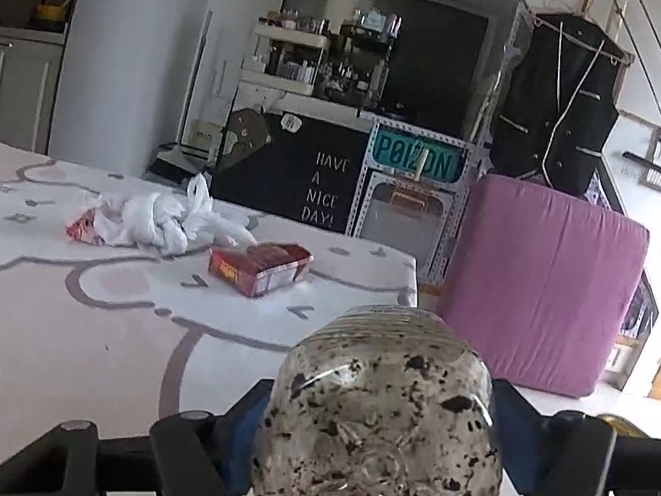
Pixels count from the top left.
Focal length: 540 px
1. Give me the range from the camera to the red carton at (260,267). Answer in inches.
18.0 inches
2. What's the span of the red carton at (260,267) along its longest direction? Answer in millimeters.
89 millimeters
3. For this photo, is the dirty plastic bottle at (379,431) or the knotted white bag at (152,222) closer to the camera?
the dirty plastic bottle
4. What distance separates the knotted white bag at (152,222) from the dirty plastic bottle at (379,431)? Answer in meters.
0.412 meters
